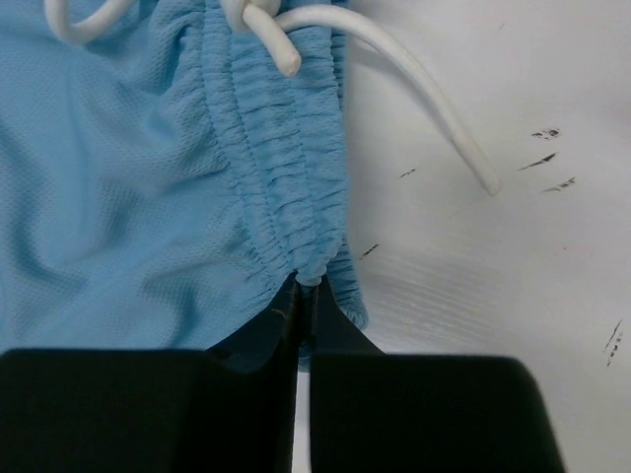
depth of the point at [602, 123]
about 15.9 cm
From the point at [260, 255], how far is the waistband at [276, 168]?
about 3.4 cm
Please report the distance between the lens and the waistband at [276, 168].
about 14.3 cm
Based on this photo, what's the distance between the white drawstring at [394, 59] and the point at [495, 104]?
about 4.8 cm
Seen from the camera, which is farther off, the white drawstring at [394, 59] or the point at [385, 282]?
the point at [385, 282]
